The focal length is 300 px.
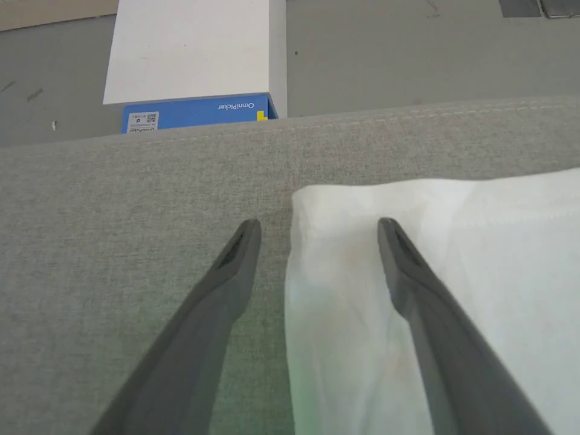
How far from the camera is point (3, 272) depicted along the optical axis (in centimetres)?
12.4

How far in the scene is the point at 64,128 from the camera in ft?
1.776

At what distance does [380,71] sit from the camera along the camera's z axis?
0.488 m

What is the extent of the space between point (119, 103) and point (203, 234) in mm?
349

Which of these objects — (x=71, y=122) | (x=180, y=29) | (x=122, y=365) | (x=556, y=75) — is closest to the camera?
(x=122, y=365)

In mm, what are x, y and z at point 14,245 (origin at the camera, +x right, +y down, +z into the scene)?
(-115, 12, 127)

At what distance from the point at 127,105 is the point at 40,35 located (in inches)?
16.61

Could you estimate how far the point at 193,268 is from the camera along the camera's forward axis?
116 mm

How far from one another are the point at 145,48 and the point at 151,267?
38.0cm

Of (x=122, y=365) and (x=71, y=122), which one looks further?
(x=71, y=122)

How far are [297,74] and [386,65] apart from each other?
0.152 meters

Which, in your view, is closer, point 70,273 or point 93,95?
point 70,273

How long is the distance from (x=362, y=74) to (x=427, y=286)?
498mm

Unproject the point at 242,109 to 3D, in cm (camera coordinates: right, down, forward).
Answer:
(-5.6, -12.8, 35.4)

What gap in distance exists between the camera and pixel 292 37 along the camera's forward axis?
0.516 meters

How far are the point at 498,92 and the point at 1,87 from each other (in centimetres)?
91.6

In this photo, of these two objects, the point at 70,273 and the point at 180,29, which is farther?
the point at 180,29

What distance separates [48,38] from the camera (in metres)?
0.580

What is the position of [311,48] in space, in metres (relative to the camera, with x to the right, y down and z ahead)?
(0.037, -0.296, 0.510)

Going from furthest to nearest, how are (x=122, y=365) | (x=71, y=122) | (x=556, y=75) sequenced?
1. (x=71, y=122)
2. (x=556, y=75)
3. (x=122, y=365)

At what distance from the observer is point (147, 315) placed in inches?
4.41

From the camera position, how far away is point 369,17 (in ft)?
1.651

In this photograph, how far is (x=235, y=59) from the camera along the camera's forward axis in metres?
0.362
